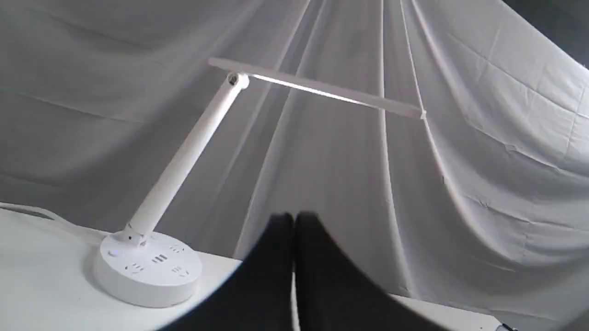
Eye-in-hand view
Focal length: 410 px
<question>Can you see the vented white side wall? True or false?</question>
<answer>False</answer>
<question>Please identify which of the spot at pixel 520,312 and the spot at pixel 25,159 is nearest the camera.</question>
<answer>The spot at pixel 25,159</answer>
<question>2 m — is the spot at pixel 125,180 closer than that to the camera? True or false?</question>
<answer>True</answer>
